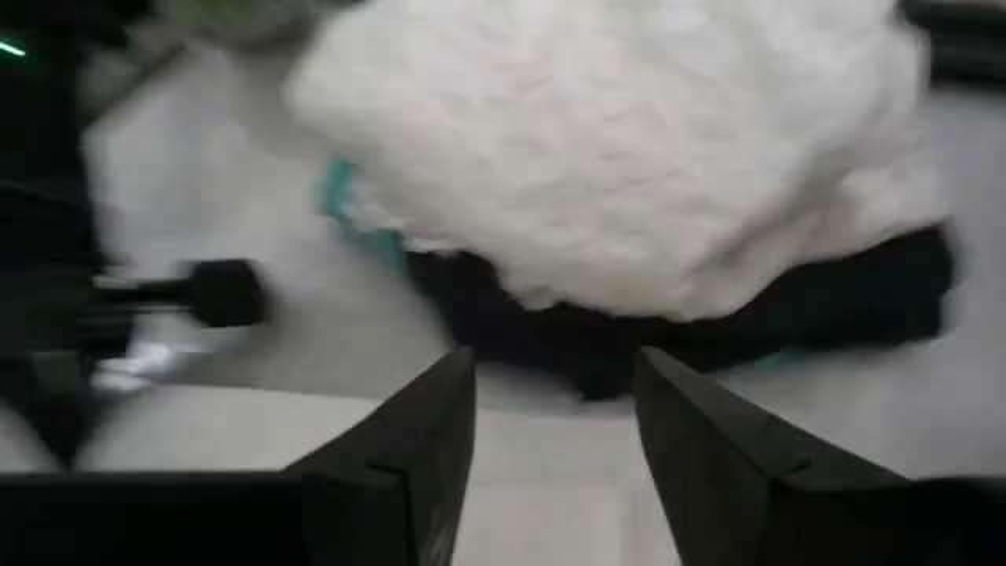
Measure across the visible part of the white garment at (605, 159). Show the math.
True span ≈ 19.7 cm
Edge pixels: (349, 159), (926, 159)
Apparent span = 926 − 349 = 577 px
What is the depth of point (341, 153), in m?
0.205
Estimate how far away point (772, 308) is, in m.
0.178
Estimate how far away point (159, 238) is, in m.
0.348
